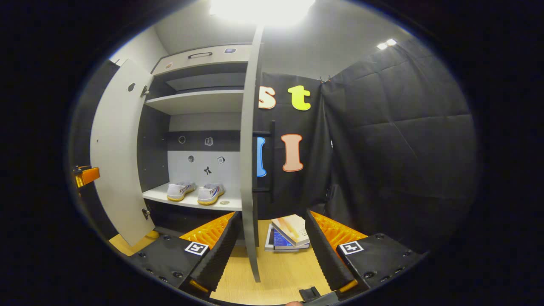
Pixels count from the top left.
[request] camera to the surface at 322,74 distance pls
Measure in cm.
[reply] ~115.9 centimeters
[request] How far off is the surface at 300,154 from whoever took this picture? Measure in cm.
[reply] ~104.6 centimeters
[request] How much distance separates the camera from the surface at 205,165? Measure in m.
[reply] ~0.653 meters
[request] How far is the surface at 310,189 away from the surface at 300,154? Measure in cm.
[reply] ~33.3 centimeters
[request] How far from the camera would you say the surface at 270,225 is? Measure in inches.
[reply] ~28.9 inches
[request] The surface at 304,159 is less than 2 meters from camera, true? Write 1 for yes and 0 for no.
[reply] 1
